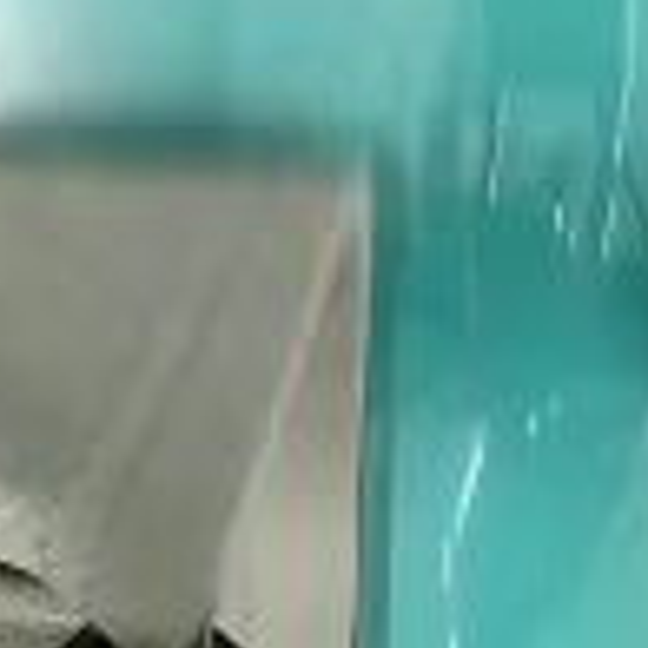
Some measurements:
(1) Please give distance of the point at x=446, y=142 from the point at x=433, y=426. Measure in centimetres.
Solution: Approximately 4.7 centimetres.
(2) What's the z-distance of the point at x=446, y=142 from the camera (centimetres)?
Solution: Maybe 24.9 centimetres.
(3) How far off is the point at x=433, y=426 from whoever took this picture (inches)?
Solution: It's roughly 10.2 inches from the lens.
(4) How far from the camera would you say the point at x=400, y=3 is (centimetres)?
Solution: Looks like 24.6 centimetres.
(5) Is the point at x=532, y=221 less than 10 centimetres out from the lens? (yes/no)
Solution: no
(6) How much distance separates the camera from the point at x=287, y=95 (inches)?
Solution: 9.8 inches or so.
